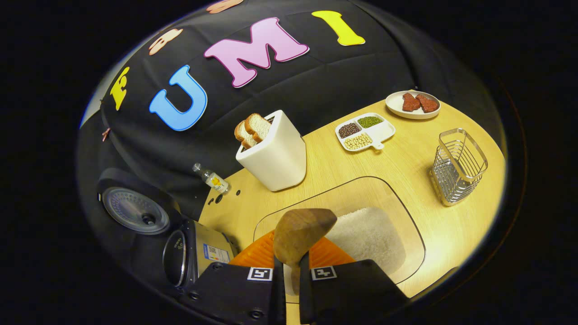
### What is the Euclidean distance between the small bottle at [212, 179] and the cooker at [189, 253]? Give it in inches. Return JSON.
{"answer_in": 15.3}

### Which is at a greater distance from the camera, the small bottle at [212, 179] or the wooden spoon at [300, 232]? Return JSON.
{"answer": "small bottle"}

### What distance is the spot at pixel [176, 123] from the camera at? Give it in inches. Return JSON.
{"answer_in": 19.7}

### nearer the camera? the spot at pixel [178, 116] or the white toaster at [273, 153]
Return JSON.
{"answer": "white toaster at [273, 153]"}

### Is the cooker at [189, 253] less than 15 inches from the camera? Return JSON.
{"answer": true}

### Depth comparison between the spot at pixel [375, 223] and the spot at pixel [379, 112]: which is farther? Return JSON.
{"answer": "spot at pixel [379, 112]"}

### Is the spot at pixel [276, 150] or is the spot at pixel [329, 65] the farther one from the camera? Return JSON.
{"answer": "spot at pixel [329, 65]"}

